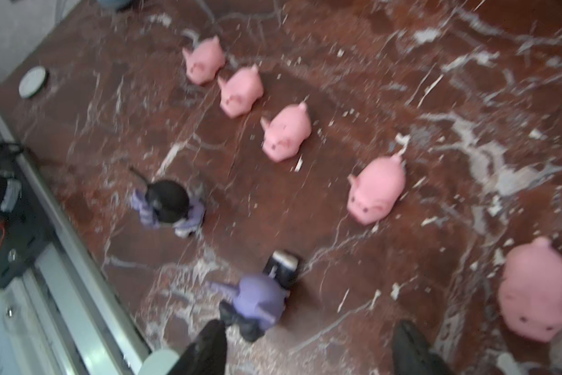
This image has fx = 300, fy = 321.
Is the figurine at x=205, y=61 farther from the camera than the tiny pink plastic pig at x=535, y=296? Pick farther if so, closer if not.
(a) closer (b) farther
b
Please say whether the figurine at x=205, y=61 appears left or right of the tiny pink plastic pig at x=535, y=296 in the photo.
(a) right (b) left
b
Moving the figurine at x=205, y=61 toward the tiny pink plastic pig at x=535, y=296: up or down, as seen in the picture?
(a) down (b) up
a
